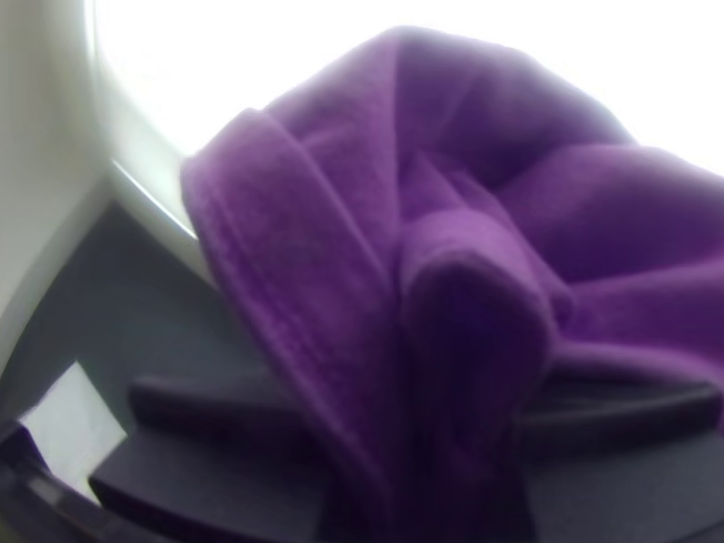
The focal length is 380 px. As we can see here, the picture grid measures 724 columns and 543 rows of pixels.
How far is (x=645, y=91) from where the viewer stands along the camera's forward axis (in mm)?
306

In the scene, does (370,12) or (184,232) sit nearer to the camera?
(370,12)

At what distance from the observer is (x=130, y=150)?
1087 mm

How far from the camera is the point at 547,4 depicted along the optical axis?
0.974ft

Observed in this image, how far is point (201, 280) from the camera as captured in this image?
188.0 cm

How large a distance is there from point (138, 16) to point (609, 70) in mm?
898

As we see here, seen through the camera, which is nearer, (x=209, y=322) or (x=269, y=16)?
(x=269, y=16)

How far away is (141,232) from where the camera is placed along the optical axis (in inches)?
70.43

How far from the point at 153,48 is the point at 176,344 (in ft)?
4.839

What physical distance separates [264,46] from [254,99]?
0.124 meters

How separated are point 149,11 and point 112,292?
1.531 meters

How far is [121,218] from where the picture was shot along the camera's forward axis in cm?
175.0

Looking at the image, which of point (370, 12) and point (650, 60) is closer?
point (650, 60)

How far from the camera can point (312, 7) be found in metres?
0.439

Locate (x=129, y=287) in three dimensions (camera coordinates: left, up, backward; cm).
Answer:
(121.9, -10.8, -171.8)

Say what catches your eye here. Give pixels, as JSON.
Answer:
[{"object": "t-shirt", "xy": [307, 224]}]

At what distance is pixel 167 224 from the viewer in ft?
4.687

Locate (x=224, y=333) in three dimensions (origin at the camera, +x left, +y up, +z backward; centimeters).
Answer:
(71.5, -32.7, -187.4)
